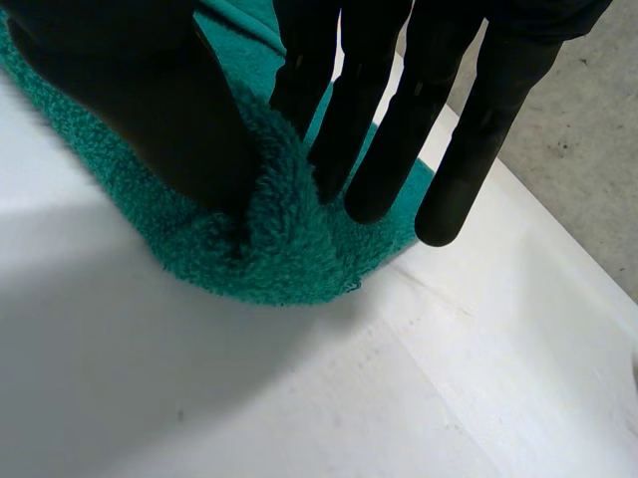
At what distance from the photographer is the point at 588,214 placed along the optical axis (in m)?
0.577

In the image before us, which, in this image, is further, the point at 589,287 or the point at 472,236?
the point at 589,287

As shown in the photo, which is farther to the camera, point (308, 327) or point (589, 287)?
point (589, 287)

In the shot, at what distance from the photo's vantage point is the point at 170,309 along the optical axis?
4.81 inches

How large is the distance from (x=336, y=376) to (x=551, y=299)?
0.270m

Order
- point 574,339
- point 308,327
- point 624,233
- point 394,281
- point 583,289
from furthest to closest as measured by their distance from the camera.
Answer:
point 624,233, point 583,289, point 574,339, point 394,281, point 308,327

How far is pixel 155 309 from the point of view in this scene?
119mm

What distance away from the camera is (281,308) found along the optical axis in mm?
148

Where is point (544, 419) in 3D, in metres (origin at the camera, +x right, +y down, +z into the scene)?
(0.120, 0.097, 0.204)

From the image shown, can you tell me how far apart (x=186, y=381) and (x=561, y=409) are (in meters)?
0.216

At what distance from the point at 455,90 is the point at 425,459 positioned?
0.636 m

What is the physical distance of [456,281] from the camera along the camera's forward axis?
0.803ft

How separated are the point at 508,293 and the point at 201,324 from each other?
238 mm

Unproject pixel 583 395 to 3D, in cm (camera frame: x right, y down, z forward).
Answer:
(17.2, 10.3, 24.9)

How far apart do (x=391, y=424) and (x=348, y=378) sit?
22mm

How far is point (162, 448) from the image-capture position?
0.321 ft

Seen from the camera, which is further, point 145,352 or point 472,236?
point 472,236

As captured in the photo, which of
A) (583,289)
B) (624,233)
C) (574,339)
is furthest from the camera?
(624,233)

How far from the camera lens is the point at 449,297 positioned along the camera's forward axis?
0.226 meters

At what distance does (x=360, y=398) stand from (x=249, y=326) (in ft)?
0.159

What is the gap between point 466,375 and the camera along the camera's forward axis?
0.616 ft

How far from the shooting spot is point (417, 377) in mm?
167

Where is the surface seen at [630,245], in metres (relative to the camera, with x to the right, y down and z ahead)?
(0.449, 0.014, 0.555)
